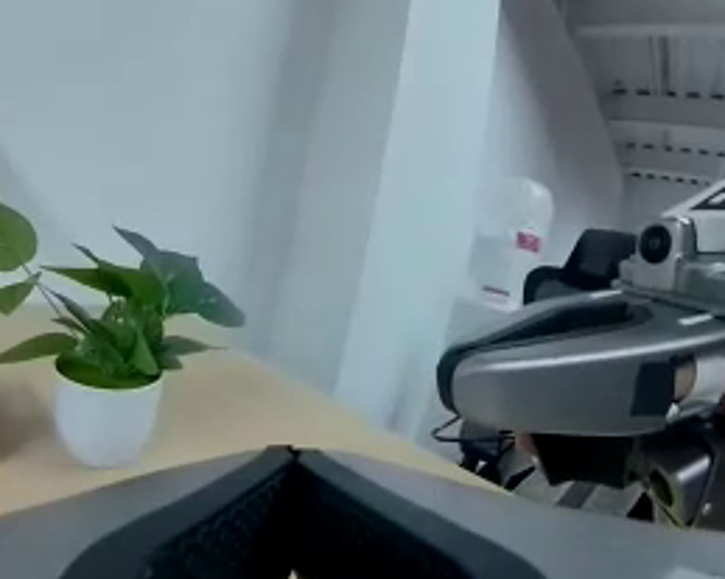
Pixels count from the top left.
The distance between the lens and the plant near 110,325 is 294 mm.
In camera coordinates, the spot at 88,406 has a depth of 280 mm.
The picture puts the spot at 368,37 at a depth of 977 mm.
